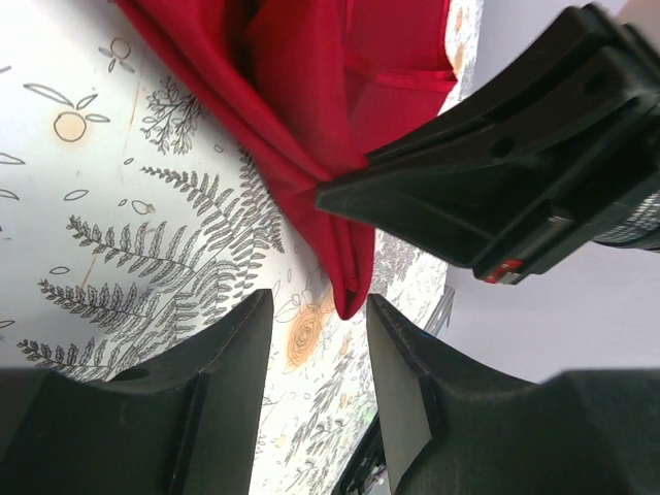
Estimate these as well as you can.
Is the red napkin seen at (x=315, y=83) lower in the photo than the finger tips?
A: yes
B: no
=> B
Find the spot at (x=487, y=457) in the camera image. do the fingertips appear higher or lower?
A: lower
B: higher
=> B
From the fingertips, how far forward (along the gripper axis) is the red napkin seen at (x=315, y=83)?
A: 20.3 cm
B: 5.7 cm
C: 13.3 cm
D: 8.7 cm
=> B
